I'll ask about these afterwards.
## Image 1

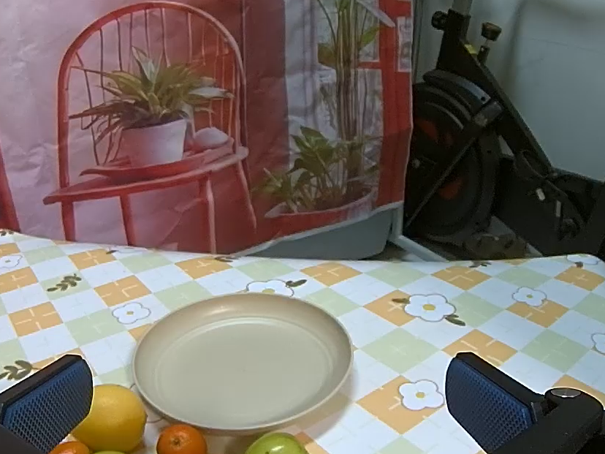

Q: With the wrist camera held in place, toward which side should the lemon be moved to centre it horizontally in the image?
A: Right.
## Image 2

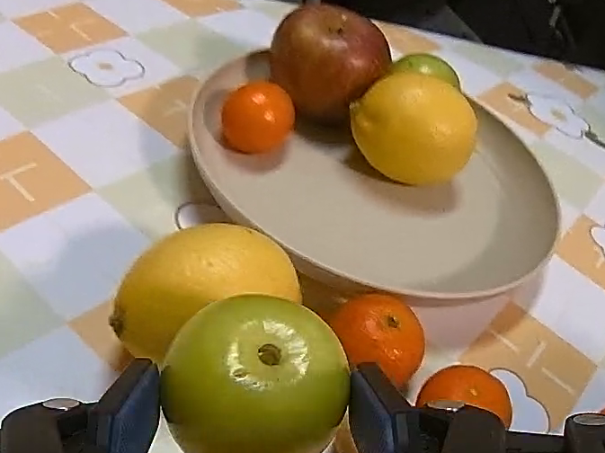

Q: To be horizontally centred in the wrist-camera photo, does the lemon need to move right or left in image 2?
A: Left.
